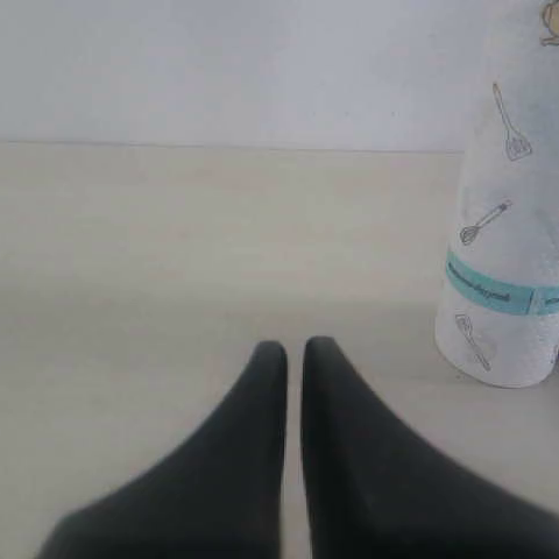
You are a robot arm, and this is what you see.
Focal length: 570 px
Hey, is the paper towel roll at [542, 198] within 28 cm of your fingertips right now? (yes/no) -> yes
